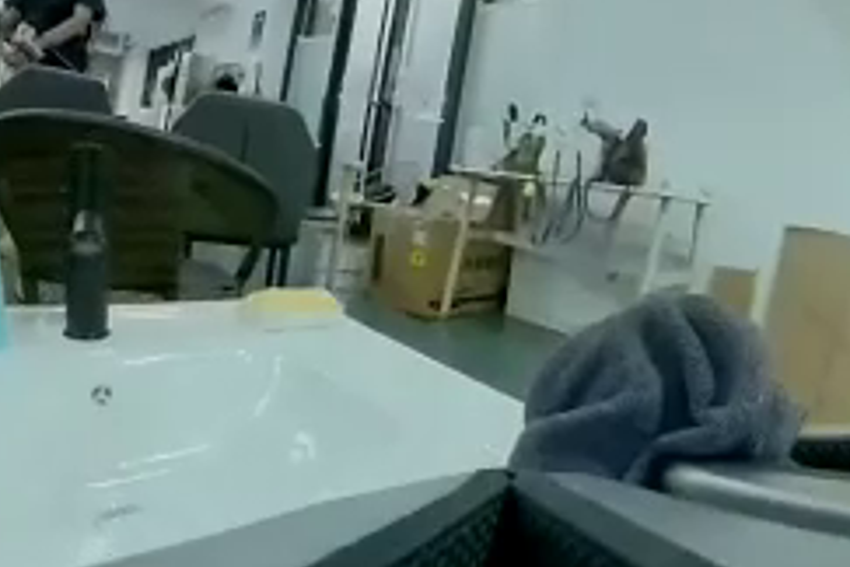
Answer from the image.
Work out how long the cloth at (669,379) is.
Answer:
0.078 metres
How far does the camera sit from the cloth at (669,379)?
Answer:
0.153 metres
